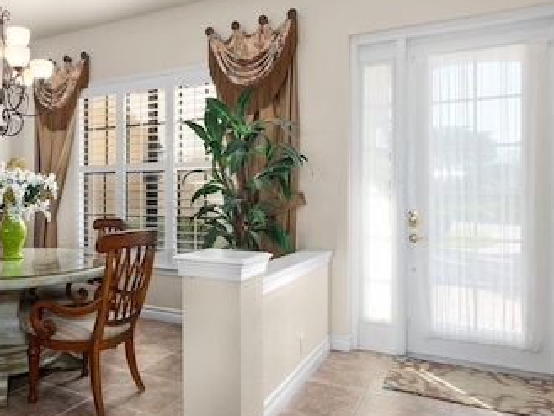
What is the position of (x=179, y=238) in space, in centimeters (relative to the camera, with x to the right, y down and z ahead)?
(-95, 29, 442)

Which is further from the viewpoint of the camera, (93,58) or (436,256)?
(93,58)

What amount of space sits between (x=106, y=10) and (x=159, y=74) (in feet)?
2.59

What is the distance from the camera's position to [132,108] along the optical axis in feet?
15.0

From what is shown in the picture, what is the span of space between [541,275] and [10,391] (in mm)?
3479

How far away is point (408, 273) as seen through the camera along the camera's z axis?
378 cm

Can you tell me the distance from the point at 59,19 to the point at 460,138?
12.4 ft

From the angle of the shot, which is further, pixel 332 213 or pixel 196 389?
pixel 332 213

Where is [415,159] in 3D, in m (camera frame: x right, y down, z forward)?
(0.97, -0.36, 3.73)

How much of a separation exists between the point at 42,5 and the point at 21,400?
11.2ft

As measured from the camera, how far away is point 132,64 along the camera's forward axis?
448 cm

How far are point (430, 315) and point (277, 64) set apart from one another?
2238mm

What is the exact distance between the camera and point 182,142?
4396 millimetres

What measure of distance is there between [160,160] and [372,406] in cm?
281

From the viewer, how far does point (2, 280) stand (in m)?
2.23

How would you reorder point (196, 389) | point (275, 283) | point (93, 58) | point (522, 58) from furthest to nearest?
point (93, 58), point (522, 58), point (275, 283), point (196, 389)

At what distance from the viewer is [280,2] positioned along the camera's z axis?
3.94 m

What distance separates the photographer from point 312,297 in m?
3.37

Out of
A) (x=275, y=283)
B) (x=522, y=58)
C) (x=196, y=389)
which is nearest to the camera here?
(x=196, y=389)

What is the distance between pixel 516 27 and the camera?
3516 millimetres

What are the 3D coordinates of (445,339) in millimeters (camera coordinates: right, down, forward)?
(1162, 942, 3701)

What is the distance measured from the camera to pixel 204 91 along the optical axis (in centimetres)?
427

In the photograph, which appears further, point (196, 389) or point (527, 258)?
point (527, 258)
